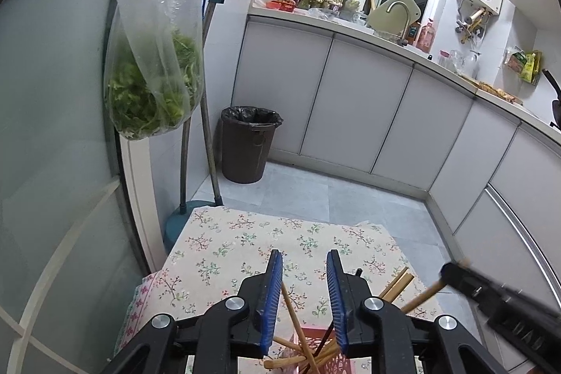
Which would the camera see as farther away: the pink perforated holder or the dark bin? dark bin
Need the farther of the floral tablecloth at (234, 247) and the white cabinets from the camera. white cabinets
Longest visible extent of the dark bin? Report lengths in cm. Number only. 37.8
